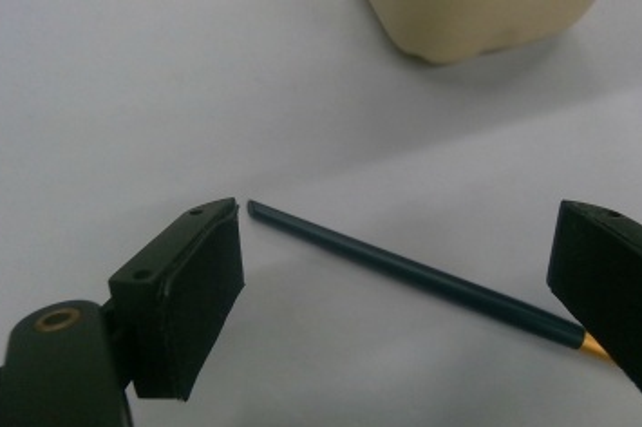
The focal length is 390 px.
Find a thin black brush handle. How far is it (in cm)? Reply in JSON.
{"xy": [501, 306], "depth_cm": 12.0}
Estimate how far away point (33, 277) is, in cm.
12.4
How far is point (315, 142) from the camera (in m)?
0.143
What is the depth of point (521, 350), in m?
0.120
